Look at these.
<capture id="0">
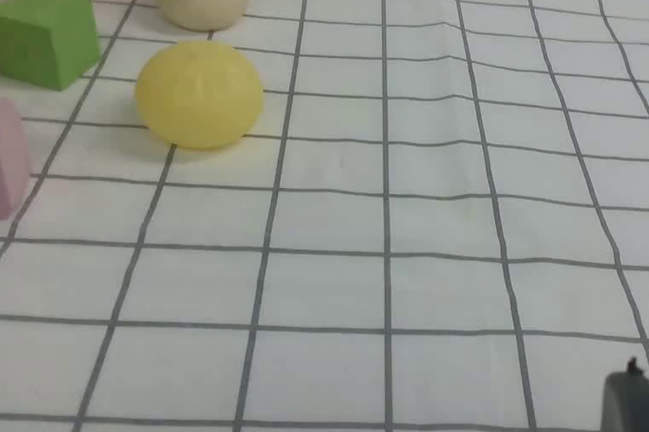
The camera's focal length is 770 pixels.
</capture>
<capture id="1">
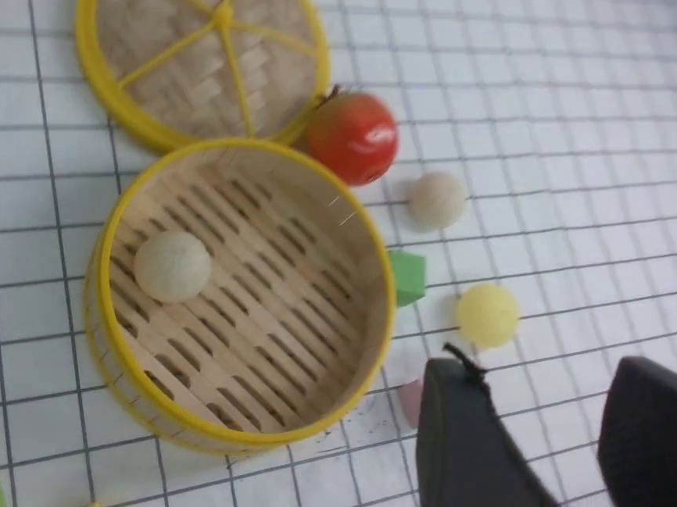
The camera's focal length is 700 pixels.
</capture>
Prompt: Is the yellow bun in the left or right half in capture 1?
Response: right

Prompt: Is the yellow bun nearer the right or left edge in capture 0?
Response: left

